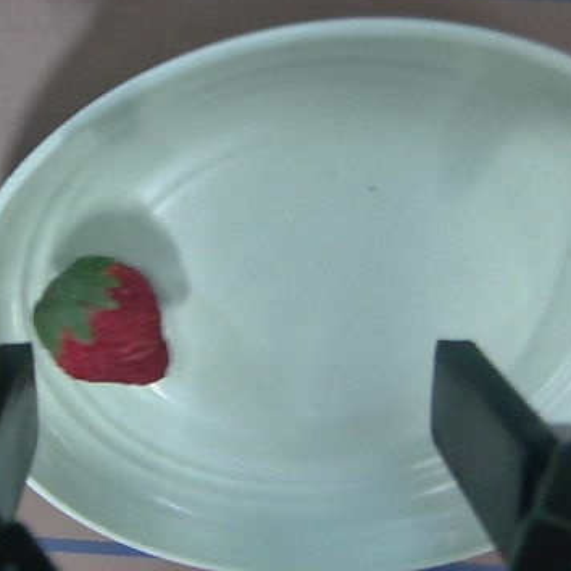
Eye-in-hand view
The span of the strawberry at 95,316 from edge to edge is 3.4 centimetres.
